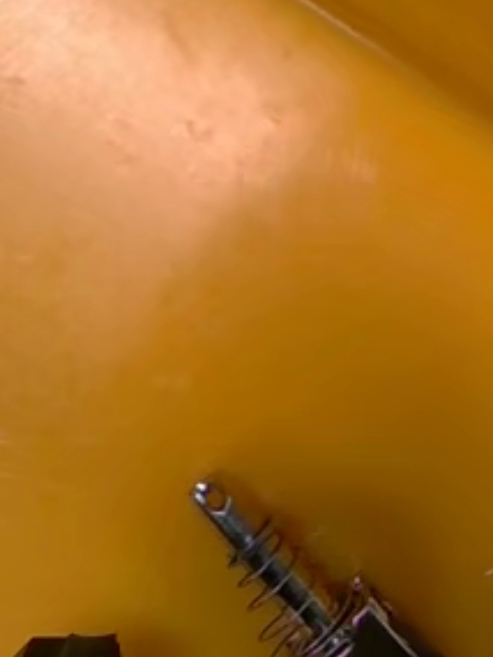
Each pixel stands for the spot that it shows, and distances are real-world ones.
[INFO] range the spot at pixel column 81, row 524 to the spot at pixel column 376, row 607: 4 centimetres.
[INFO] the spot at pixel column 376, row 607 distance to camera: 12 centimetres.
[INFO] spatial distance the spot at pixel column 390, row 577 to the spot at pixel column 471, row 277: 4 centimetres.
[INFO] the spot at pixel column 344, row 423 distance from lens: 12 centimetres.
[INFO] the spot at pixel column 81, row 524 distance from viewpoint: 12 centimetres.
